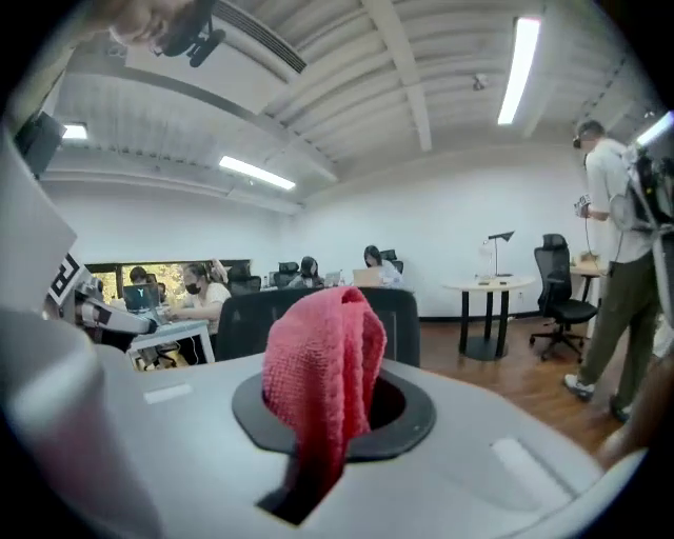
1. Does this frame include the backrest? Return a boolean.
true
